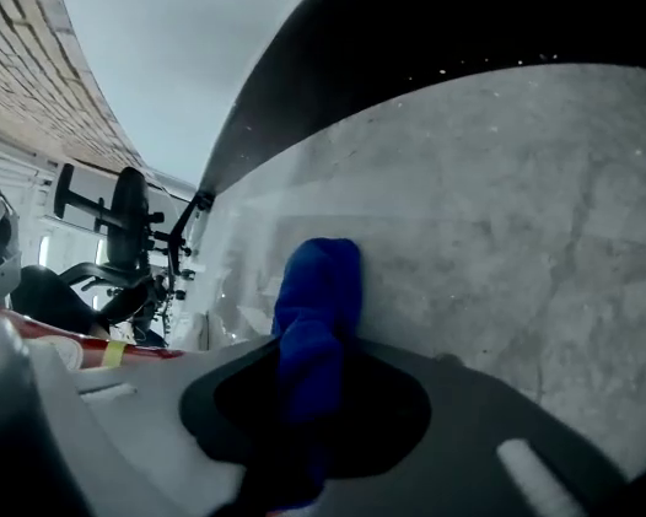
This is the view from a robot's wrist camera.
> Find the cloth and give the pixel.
(321,275)
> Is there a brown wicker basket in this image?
no
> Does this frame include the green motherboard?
no
